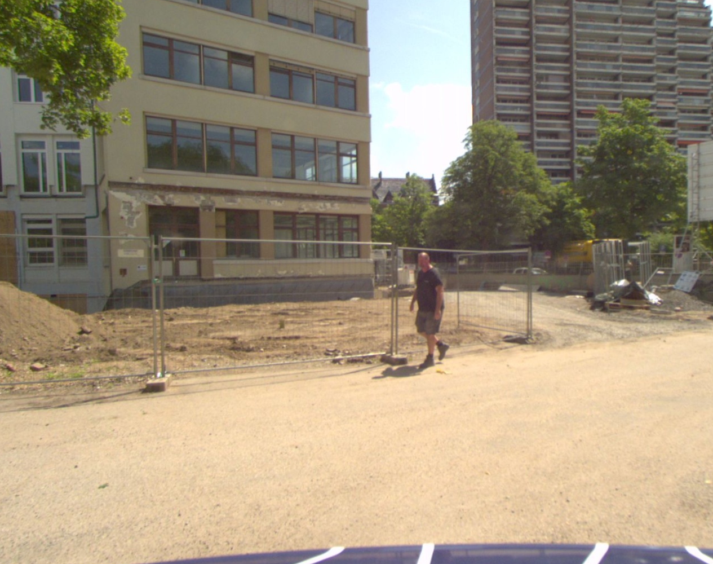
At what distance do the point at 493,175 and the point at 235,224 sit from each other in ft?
62.7

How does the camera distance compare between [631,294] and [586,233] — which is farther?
[586,233]

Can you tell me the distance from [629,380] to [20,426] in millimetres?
7705

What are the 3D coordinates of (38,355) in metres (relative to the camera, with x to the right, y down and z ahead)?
(-6.19, 1.48, 11.27)

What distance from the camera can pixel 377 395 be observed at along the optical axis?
7.01 m

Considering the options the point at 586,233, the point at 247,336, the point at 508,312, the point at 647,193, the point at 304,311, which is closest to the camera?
the point at 247,336

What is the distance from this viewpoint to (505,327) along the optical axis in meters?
14.3

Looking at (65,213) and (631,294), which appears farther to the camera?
(65,213)

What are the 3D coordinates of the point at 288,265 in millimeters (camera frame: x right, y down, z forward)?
(-3344, -833, 28075)

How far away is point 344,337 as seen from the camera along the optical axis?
12668 millimetres

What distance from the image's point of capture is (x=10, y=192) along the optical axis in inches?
1177

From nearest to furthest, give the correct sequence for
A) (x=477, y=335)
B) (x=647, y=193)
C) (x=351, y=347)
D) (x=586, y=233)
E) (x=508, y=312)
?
(x=351, y=347), (x=477, y=335), (x=508, y=312), (x=647, y=193), (x=586, y=233)

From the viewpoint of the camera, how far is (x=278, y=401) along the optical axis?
689cm

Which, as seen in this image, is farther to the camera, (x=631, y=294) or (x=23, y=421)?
(x=631, y=294)

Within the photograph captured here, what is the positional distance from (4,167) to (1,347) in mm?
22712

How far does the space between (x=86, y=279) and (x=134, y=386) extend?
978 inches

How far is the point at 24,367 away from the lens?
10327mm

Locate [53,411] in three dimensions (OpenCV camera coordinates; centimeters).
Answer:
(-366, 160, 695)

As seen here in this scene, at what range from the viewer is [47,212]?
98.1 feet

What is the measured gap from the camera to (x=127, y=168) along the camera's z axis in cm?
2483

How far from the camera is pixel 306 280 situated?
28677 millimetres

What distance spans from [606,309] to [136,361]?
14.0m

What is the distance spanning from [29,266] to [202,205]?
11.1 m
